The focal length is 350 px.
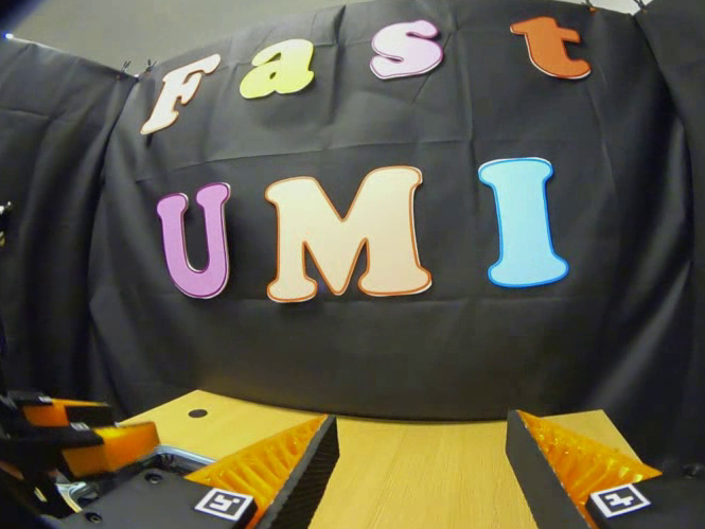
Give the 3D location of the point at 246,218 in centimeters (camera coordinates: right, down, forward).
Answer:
(-27.0, -12.7, 82.1)

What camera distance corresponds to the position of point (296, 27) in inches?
33.92

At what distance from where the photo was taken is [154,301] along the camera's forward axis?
923 mm

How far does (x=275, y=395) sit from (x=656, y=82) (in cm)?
144.6

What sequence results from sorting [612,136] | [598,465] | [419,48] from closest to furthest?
[598,465] < [612,136] < [419,48]

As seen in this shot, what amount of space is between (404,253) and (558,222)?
0.350 meters

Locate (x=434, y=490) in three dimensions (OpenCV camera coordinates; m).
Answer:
(0.118, 0.453, 0.465)

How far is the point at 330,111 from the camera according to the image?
80.6 cm

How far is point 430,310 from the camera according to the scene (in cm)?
70.0

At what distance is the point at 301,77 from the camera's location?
831 mm

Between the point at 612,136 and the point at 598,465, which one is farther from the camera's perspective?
the point at 612,136

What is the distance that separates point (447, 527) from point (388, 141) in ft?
2.914

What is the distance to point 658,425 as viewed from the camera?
540 mm

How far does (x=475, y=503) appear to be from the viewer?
409 mm

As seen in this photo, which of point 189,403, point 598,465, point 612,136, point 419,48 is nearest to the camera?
point 598,465

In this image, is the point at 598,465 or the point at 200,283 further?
the point at 200,283

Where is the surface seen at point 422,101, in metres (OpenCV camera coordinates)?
(0.153, -0.462, 0.745)

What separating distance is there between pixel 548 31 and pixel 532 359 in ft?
3.387

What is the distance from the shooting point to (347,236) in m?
0.756

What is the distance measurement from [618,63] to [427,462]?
1240 mm

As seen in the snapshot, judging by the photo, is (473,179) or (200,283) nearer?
(473,179)

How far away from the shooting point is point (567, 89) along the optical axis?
0.626m

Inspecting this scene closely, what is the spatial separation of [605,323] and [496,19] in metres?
1.008
